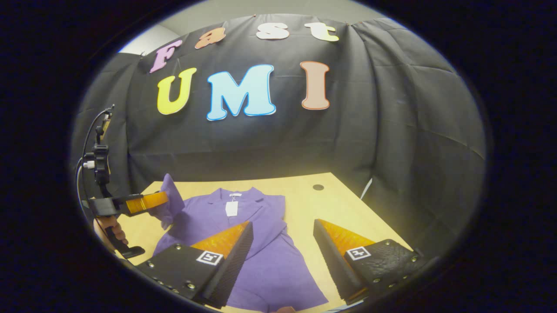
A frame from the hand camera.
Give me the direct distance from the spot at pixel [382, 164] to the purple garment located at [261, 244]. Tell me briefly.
Best guess: 0.765 m.
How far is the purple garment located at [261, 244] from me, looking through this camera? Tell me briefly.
Maybe 0.316 m.
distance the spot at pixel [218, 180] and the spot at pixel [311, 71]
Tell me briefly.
About 0.861 m apart.
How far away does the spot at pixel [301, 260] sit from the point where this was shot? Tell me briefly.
Around 0.275 m.
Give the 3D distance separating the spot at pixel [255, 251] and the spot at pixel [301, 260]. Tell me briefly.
That's roughly 0.124 m.
